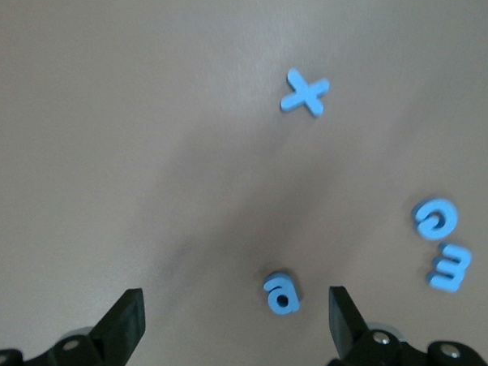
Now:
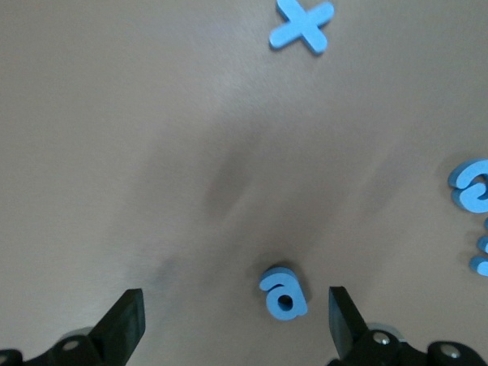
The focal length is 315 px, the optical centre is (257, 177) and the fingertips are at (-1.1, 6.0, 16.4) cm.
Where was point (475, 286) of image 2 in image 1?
[429, 295]
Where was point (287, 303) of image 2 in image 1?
[284, 301]
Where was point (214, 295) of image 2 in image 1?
[227, 292]
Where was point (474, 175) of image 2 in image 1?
[430, 210]
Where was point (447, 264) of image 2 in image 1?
[409, 277]
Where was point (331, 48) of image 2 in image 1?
[326, 112]
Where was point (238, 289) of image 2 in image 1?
[246, 288]
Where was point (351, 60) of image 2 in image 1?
[340, 121]
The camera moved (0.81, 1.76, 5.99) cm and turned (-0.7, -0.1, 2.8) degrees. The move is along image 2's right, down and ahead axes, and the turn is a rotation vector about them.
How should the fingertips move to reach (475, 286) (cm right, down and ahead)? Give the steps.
Same point in image 1: (429, 295)
Lens distortion: small
Without the rotation = (429, 295) rotated by (0.7, 0.1, -2.8) degrees = (434, 282)
Disparity in x = 434 - 475 = -41 px
Pixels from centre = 434 - 257 = 177 px
Depth = (focal length * move right - pixels from centre * move ahead) / disparity = (315 * 0.81 - 177 * 5.99) / (-41) = (255.15 - 1060.23) / (-41) = -805.08 / (-41) = 19.6 cm
Right of the camera ≈ 13.7 cm
Down from the camera ≈ 6.9 cm
Offset = (right, down, depth) - fingertips = (13.7, 6.9, 19.6) - (-1.1, 6.0, 16.4) = (14.8, 0.9, 3.2) cm
Between the fingers? no
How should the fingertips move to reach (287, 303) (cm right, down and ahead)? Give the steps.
Same point in image 1: (284, 301)
Lens distortion: small
Without the rotation = (284, 301) rotated by (0.7, 0.1, -2.8) degrees = (290, 295)
Disparity in y = 295 - 303 = -8 px, too small to triangulate
Depth ≈ 20.4 cm
Right of the camera = (x - centre x) * depth / focal length = (287 - 257) * 20.4 / 315 = 1.9 cm
Down from the camera = (y - centre y) * depth / focal length = (303 - 177) * 20.4 / 315 = 8.2 cm
Offset = (right, down, depth) - fingertips = (1.9, 8.2, 20.4) - (-1.1, 6.0, 16.4) = (3.0, 2.2, 4.0) cm
Between the fingers? no
